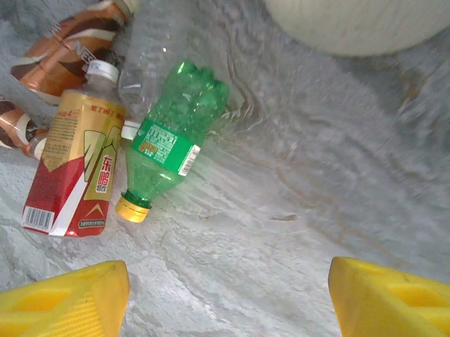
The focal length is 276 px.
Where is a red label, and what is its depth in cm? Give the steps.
Pixel: (77, 168)
Endpoints: (60, 235), (94, 97)
Size in pixels = √((94 - 60)² + (235 - 97)²) = 142 px
True size ≈ 13.4 cm
Distance = focal length · true size / size in pixels = 276 · 13.4 / 142 = 26.0 cm
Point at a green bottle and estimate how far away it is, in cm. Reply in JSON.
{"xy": [172, 137], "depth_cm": 24.2}
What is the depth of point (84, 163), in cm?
26.2
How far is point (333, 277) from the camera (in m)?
0.09
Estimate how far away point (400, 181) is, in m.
0.25
